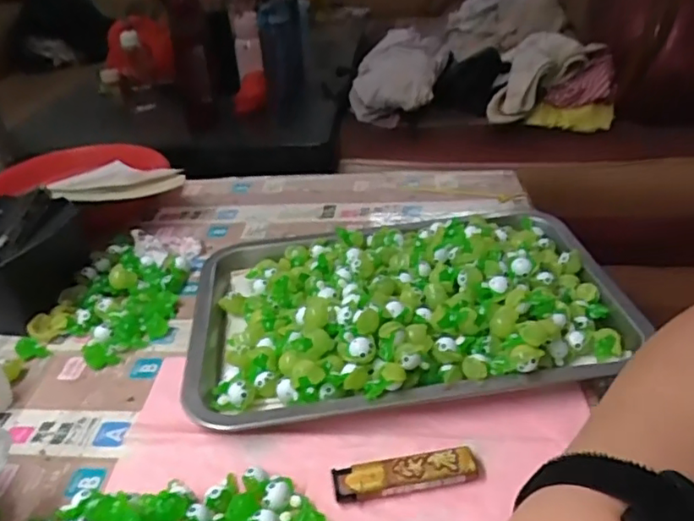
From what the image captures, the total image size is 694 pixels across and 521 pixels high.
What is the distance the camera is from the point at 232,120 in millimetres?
1054

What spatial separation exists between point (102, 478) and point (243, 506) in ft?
0.317

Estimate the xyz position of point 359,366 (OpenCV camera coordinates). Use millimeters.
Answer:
(8, 67, 372)

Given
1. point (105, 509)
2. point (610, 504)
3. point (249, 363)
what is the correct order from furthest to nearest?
1. point (249, 363)
2. point (105, 509)
3. point (610, 504)

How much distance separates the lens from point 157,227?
59.3 centimetres

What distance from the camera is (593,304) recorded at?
0.423 metres

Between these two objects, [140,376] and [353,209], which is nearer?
[140,376]

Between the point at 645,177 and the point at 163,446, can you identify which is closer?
the point at 163,446

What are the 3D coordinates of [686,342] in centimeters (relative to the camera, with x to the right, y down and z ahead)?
(17.5, 4.2, 30.5)

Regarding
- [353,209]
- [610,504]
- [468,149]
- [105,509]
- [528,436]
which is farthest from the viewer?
[468,149]

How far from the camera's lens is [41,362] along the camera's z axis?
44.1 centimetres

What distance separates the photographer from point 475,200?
23.19 inches

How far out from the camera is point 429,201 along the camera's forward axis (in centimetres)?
59.2

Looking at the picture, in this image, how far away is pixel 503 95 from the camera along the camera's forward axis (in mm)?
1049

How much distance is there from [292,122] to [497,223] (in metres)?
0.845

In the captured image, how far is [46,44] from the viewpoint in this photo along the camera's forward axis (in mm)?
2011

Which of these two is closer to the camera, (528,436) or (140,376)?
(528,436)

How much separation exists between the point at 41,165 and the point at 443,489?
22.92 inches

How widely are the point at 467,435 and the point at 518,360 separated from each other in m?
0.056

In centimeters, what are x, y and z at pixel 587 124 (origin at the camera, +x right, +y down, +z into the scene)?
(42.8, -24.1, 105.3)

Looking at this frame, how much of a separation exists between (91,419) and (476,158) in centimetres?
82.4

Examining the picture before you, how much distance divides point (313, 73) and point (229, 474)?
99.7 cm

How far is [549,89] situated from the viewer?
1.038 meters
